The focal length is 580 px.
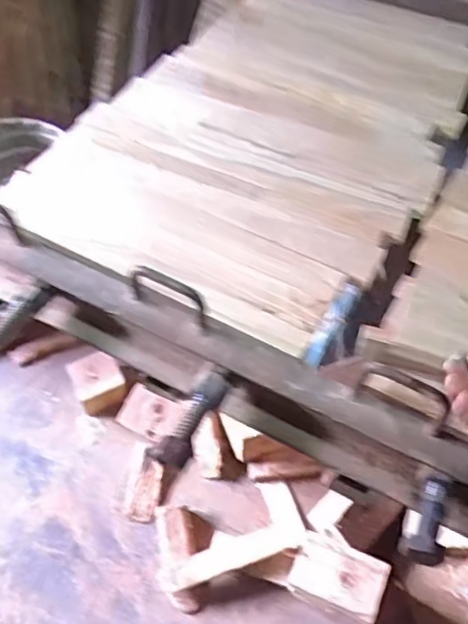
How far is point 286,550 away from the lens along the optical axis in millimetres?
1303

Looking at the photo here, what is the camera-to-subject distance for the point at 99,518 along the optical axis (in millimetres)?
1364

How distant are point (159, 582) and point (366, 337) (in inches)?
32.21

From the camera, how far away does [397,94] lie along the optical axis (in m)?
1.119

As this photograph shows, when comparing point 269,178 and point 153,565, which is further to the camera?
point 153,565

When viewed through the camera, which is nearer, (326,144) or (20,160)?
(326,144)

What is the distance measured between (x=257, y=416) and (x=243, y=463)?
65.6 cm

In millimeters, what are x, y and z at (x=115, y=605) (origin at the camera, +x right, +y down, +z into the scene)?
(-266, 657, 1264)

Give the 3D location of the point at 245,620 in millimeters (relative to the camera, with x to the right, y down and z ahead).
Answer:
(25, 677, 1237)

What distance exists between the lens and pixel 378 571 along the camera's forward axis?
1178 mm

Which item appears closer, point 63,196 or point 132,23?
point 63,196

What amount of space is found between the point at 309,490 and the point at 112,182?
0.876m

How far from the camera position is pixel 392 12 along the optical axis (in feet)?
4.016

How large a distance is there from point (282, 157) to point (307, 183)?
77 mm

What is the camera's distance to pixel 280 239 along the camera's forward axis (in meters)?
0.923

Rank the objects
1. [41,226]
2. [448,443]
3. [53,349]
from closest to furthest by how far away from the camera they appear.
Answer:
[448,443] < [41,226] < [53,349]

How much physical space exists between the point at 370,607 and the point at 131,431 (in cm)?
69.2

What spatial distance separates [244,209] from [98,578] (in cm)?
90.4

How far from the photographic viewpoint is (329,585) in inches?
46.45

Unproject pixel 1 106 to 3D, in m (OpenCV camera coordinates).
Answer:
(-0.642, -0.568, 1.624)

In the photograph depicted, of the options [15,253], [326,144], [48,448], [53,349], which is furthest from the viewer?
[53,349]

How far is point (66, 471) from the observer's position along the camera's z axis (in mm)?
1424

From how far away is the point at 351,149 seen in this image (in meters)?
1.043
